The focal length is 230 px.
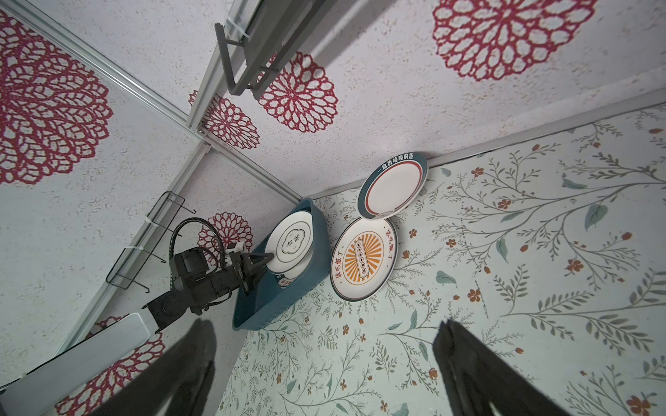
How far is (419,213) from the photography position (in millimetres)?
446

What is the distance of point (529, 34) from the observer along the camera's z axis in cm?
29.9

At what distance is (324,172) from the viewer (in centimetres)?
72.3

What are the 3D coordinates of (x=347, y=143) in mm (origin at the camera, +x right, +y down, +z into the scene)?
(42, -138, 580)

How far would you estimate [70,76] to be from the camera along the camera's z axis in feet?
1.895

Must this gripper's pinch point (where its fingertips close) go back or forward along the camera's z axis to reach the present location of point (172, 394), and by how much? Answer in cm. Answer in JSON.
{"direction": "back", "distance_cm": 2.3}

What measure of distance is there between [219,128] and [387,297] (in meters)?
0.651

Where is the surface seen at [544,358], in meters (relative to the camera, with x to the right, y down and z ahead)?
(0.219, 0.151, 0.238)

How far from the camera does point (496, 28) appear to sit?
30.6 centimetres

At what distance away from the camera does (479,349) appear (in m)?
0.075

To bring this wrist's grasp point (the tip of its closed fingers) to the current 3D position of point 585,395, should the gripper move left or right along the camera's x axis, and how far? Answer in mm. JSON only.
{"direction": "right", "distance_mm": 230}

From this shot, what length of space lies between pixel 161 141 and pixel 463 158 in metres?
0.797

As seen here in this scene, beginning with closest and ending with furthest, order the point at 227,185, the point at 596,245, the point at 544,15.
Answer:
the point at 596,245 → the point at 544,15 → the point at 227,185

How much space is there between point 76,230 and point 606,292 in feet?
3.077

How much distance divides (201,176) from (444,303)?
73.4cm

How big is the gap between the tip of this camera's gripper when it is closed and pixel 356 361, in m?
0.365

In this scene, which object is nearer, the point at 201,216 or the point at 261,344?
the point at 261,344

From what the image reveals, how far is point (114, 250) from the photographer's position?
0.591 m

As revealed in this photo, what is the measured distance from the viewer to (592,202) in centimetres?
26.7

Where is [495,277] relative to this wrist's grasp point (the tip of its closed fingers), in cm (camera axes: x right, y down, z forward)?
(21.5, 4.1, 20.8)

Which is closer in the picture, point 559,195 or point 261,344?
point 559,195

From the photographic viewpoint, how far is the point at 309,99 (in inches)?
19.95

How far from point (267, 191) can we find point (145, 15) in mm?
534

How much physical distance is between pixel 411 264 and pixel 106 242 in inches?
28.63

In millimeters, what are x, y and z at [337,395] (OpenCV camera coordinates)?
(11, 303, 390)

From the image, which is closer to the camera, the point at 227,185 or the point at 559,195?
the point at 559,195

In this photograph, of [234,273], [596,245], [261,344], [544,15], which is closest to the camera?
[596,245]
